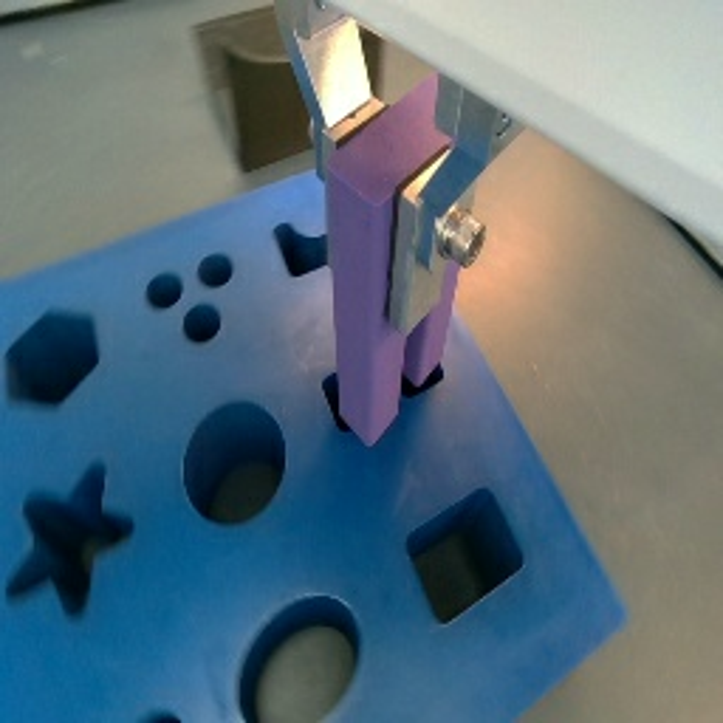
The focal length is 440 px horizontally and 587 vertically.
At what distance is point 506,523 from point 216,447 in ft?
0.44

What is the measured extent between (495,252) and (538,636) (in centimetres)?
20.8

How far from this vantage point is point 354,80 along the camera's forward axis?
0.424 feet

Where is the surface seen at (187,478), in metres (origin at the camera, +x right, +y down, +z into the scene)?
(-0.071, 0.037, 0.190)

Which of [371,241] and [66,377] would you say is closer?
[371,241]

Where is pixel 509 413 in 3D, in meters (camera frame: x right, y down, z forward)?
(0.073, 0.017, 0.206)

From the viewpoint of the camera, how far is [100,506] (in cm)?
19.4

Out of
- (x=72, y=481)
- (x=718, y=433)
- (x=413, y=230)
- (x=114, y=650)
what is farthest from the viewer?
(x=718, y=433)

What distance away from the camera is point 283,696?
0.19 m

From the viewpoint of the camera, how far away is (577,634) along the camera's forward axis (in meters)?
0.17

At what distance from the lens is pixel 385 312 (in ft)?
0.47

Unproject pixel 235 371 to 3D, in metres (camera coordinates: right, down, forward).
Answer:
(-0.055, 0.002, 0.207)

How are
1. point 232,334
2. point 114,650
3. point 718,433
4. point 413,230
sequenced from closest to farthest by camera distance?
1. point 413,230
2. point 114,650
3. point 232,334
4. point 718,433

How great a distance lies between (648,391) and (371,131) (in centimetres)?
24.3

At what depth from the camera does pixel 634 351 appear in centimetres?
28.9

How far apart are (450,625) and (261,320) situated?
133 mm

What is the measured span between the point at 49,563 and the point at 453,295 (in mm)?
182

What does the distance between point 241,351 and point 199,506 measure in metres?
0.06

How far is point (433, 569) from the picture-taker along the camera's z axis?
0.22m

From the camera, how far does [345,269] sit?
13.8cm

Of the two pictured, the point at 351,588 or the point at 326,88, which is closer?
the point at 326,88

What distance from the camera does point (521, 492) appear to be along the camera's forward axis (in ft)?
0.62

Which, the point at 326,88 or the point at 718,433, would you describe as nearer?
the point at 326,88
